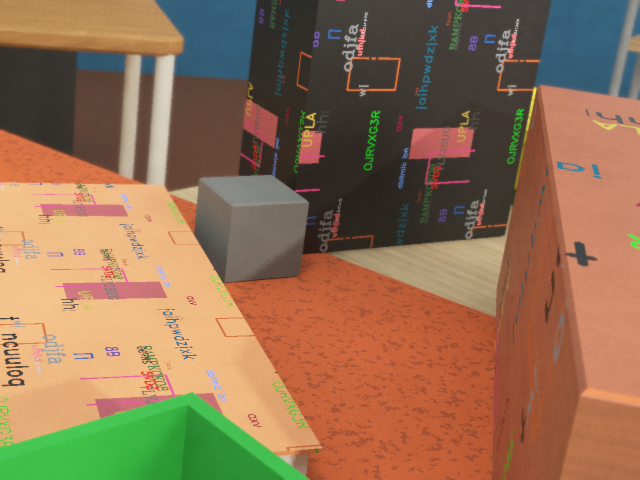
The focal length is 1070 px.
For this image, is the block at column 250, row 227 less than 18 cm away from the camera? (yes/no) No
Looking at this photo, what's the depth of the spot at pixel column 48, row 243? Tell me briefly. Roughly 28.6 cm.
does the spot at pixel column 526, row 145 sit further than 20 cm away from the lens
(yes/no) Yes
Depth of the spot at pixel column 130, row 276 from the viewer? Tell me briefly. Depth: 27.3 cm.
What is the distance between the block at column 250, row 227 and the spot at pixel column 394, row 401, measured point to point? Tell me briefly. 7.5 cm or so.
